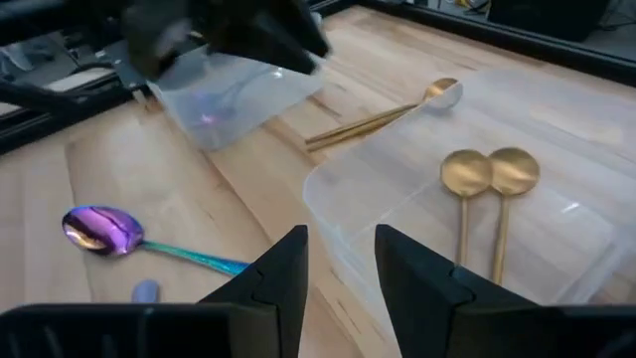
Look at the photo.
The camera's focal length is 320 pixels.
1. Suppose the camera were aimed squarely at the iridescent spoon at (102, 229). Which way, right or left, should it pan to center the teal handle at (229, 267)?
Right.
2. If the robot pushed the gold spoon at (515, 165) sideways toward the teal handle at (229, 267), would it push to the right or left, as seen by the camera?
Left.
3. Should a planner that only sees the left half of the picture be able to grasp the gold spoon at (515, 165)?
No.
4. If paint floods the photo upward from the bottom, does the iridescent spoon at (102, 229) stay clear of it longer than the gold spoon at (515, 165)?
No.
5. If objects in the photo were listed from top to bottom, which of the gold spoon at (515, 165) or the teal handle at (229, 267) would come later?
The teal handle.
